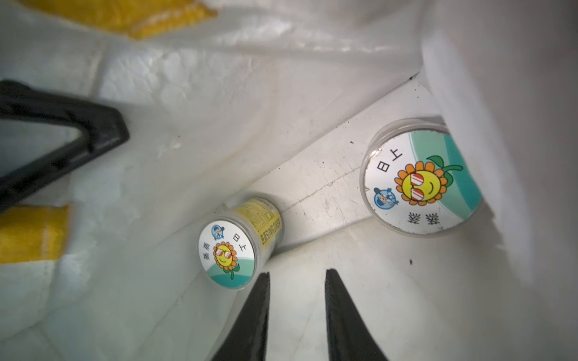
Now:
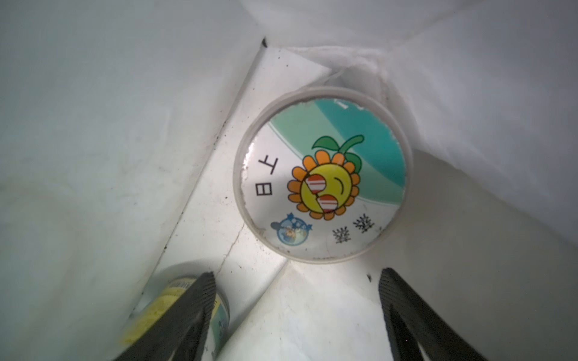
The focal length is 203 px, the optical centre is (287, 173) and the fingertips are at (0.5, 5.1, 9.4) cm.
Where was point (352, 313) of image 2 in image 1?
[387, 276]
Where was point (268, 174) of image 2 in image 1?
[391, 160]
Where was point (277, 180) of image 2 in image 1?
[394, 166]
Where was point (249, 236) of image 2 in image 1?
[322, 197]
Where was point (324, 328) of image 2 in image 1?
[360, 277]
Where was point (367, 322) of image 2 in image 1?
[398, 286]
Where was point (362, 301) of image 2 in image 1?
[398, 273]
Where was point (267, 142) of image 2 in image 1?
[401, 142]
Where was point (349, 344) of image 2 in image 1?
[377, 291]
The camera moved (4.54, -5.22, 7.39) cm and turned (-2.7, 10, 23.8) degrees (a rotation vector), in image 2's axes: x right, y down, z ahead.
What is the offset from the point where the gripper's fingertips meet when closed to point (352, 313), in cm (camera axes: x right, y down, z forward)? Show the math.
Same point in image 1: (387, 276)
Lens distortion: small
Corrected for the turn = (387, 276) rotated by (2.7, -10, -23.8) degrees = (373, 220)
Disparity in y = 220 - 313 = -93 px
Pixels from centre = 220 - 173 = 47 px
Depth = (focal length × move down - pixels from centre × move ahead) / disparity = (203 × (-5.22) - 47 × 7.39) / (-93) = (-1059.66 - 347.33) / (-93) = -1406.99 / (-93) = 15.1 cm
Right of the camera ≈ 4.8 cm
Down from the camera ≈ 9.7 cm
Offset = (right, down, depth) - fingertips = (4.8, 9.7, 15.1) - (0.5, 5.1, 9.4) = (4.3, 4.6, 5.7) cm
Would the fingertips close on that exact spot? no
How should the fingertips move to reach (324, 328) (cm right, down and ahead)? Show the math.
Same point in image 1: (360, 277)
Lens distortion: small
Corrected for the turn = (360, 277) rotated by (2.7, -10, -23.8) degrees = (352, 232)
Disparity in y = 232 - 328 = -96 px
Pixels from centre = 232 - 173 = 59 px
Depth = (focal length × move down - pixels from centre × move ahead) / disparity = (203 × (-5.22) - 59 × 7.39) / (-96) = (-1059.66 - 436.01) / (-96) = -1495.67 / (-96) = 15.6 cm
Right of the camera ≈ 2.8 cm
Down from the camera ≈ 11.2 cm
Offset = (right, down, depth) - fingertips = (2.8, 11.2, 15.6) - (0.5, 5.1, 9.4) = (2.3, 6.1, 6.2) cm
Would the fingertips close on that exact spot? no
